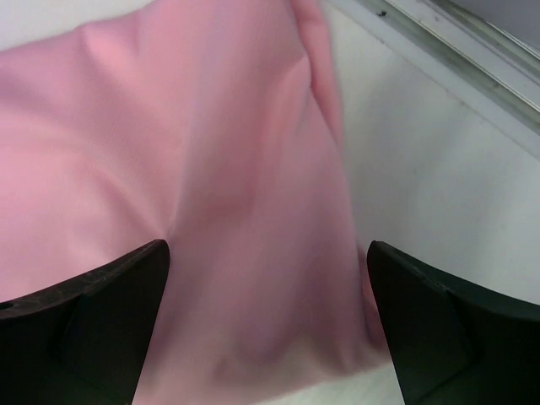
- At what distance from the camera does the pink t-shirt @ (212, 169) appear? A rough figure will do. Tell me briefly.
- Maybe 155 mm.
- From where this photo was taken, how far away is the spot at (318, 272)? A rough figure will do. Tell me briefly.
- Somewhere near 151 mm.
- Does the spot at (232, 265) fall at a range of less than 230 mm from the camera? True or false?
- True.
